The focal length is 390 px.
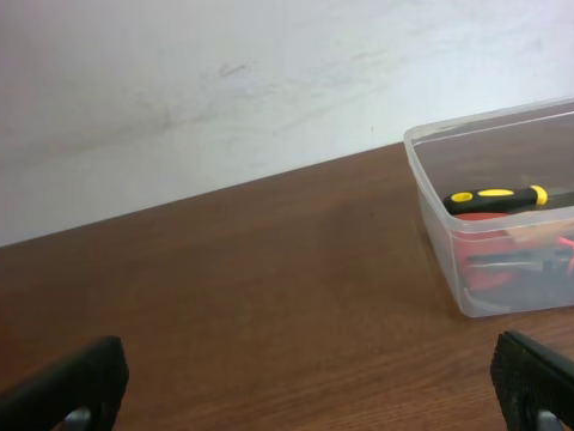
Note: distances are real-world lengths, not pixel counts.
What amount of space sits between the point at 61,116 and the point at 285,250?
39.4cm

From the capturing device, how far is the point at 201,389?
309 mm

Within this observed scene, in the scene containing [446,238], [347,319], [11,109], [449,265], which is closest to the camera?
[446,238]

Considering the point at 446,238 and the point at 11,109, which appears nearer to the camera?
the point at 446,238

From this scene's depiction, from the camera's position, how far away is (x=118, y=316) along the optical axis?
16.55 inches

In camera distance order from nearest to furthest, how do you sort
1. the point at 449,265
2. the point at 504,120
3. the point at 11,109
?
the point at 449,265 < the point at 504,120 < the point at 11,109

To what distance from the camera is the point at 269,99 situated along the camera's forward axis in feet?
1.899

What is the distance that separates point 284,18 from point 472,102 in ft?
1.049

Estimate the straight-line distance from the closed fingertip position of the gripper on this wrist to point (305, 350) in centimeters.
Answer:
23.2

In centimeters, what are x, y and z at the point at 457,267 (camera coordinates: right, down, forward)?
(12.0, 3.7, 26.6)

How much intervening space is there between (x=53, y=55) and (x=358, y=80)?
0.421 meters

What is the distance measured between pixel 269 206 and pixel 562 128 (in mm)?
356

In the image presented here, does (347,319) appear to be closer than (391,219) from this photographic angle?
Yes

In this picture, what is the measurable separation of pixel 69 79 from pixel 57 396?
1.929 ft

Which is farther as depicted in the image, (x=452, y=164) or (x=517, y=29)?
(x=517, y=29)

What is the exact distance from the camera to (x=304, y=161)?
63.0 cm

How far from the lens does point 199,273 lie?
17.64 inches

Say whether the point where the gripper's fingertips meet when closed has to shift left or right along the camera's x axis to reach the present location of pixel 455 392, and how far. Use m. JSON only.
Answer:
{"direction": "right", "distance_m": 0.106}

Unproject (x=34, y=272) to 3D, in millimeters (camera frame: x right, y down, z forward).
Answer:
(-352, 79, 561)

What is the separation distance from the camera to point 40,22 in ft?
1.711

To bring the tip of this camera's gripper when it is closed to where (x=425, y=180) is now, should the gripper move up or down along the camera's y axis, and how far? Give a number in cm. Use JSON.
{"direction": "up", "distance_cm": 6.1}

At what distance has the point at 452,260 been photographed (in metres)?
0.266

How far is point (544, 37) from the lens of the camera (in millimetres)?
555

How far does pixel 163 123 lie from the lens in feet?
1.932

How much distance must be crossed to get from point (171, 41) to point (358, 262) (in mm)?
392

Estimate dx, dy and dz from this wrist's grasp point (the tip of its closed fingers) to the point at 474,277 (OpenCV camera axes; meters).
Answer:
(0.127, 0.010, 0.171)

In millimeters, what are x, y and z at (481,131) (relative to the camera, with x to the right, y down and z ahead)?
(198, -86, 381)
